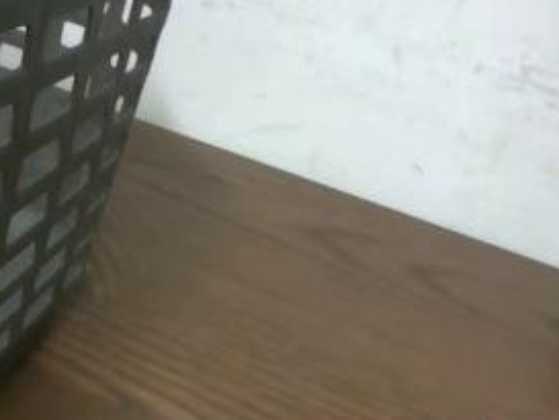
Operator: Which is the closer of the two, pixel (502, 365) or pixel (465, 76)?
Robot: It's pixel (502, 365).
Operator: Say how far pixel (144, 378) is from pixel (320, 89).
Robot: The distance is about 32.4 cm.
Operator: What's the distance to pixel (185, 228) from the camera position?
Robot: It's 48.1 cm away.
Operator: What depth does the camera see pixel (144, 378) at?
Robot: Approximately 34.1 cm.
